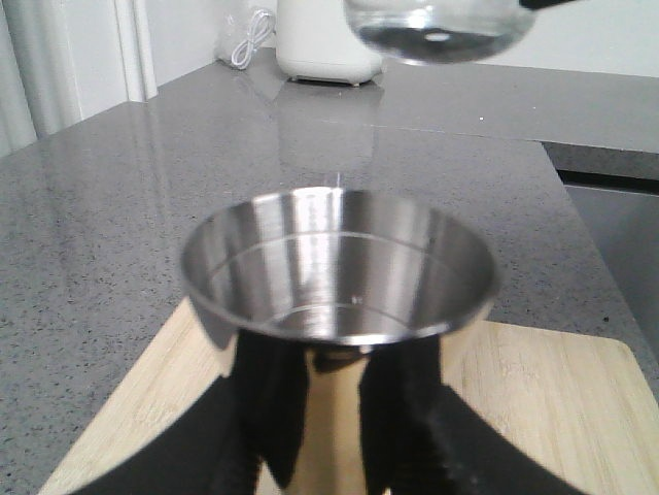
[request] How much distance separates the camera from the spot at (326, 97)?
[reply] 0.887 meters
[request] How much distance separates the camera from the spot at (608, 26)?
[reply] 1.184 meters
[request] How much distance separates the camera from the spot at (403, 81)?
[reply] 1.033 meters
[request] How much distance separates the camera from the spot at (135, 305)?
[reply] 0.346 meters
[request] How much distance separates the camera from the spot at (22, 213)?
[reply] 0.453 meters
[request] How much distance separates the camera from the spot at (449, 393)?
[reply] 0.087 meters
